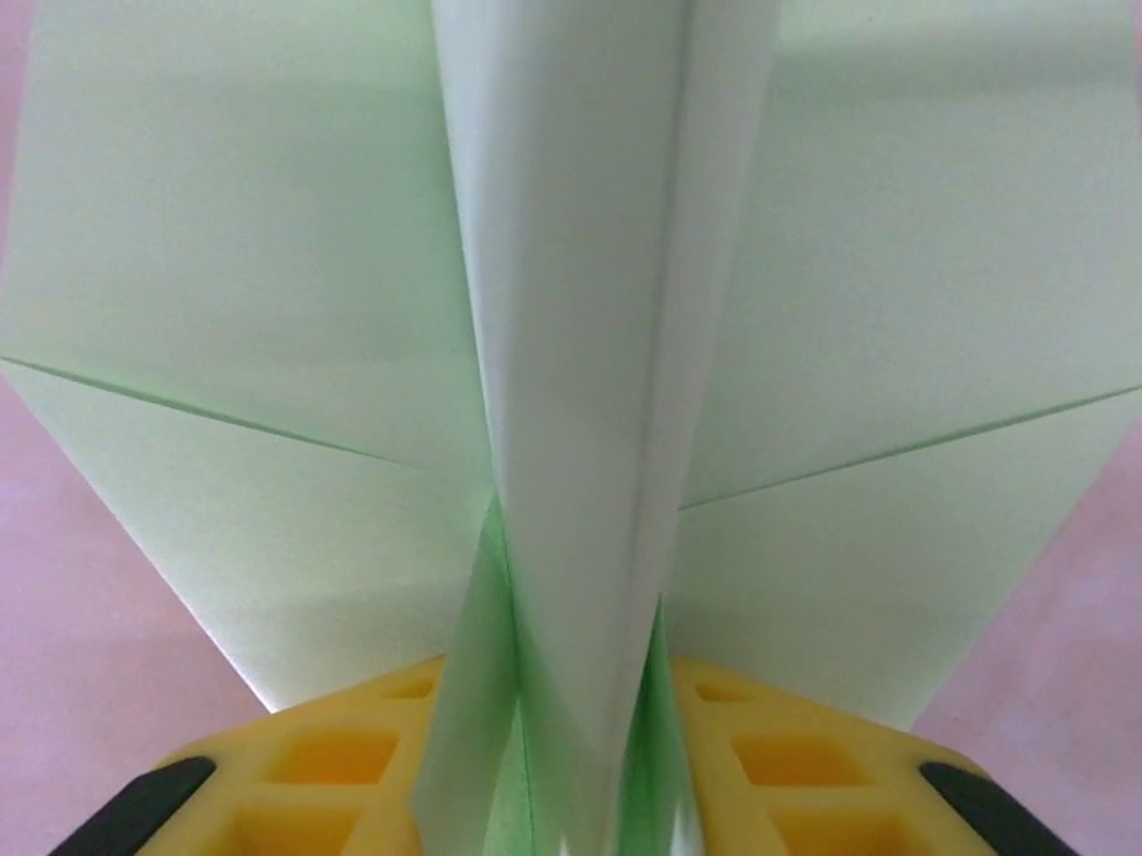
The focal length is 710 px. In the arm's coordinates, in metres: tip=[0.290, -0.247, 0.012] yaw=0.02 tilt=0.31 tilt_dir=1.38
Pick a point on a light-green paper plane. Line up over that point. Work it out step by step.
Light-green paper plane: pixel (589, 321)
Going straight down, the gripper lands at: (565, 690)
Gap right in the picture ~ 0.002 m
Gap up in the picture ~ 0.049 m
Picture right, in the arm's axes = (cos(yaw), sin(yaw)) = (cos(0.02), sin(0.02)) = (1.000, 0.020)
Picture up, in the arm's axes = (-sin(yaw), cos(yaw)) = (-0.020, 1.000)
Move = gap right * picture right + gap up * picture up = 0.002 * (1.000, 0.020) + 0.049 * (-0.020, 1.000) = (0.001, 0.049) m
New position = tip + move = (0.290, -0.247) + (0.001, 0.049) = (0.291, -0.198) m
Length of the move = sqrt(0.001**2 + 0.049**2) = 0.049 m
Lined up before the move (within 0.02 m)? 0.049 >= 0.02, so no
